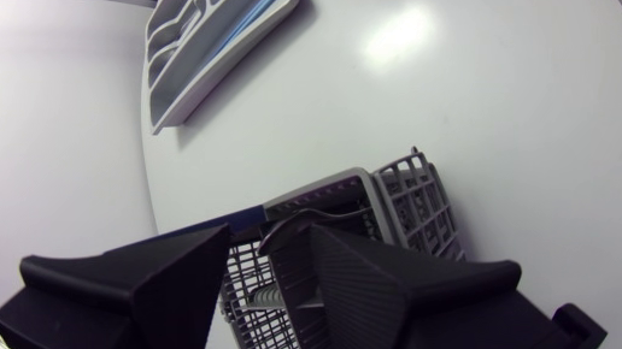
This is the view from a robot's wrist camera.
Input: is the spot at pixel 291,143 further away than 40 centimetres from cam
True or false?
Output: False
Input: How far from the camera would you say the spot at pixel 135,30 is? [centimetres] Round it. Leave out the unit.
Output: 75
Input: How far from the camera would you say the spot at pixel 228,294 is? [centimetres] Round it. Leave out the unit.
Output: 19
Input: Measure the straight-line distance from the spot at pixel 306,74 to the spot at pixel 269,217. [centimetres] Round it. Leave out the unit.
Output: 18
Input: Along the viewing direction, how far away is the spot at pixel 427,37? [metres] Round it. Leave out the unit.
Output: 0.19
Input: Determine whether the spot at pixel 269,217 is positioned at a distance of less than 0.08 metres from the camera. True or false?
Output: False
